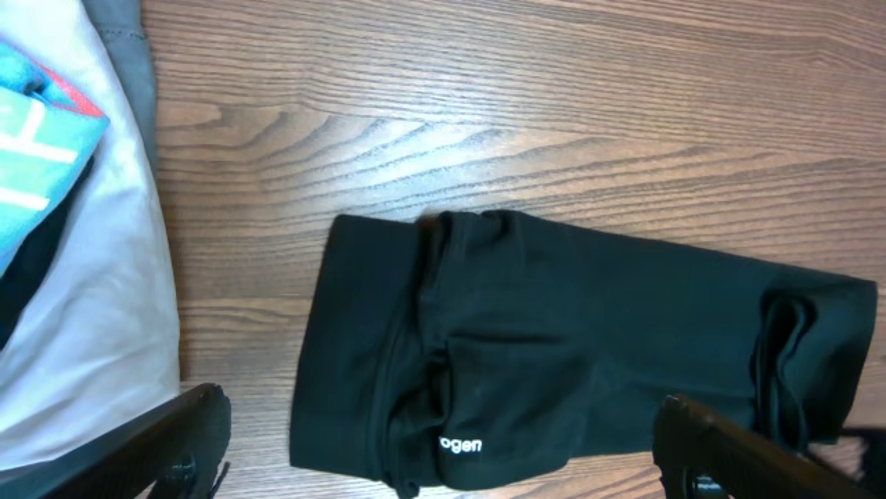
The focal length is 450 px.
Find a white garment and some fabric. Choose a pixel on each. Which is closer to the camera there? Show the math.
White garment: pixel (90, 351), depth ≈ 22.5 cm
Fabric: pixel (512, 327), depth ≈ 33.6 cm
Compare the depths: 22.5 < 33.6
Closer to the camera: white garment
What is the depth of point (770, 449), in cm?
6.7
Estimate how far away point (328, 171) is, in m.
0.30
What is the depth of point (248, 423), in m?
0.31
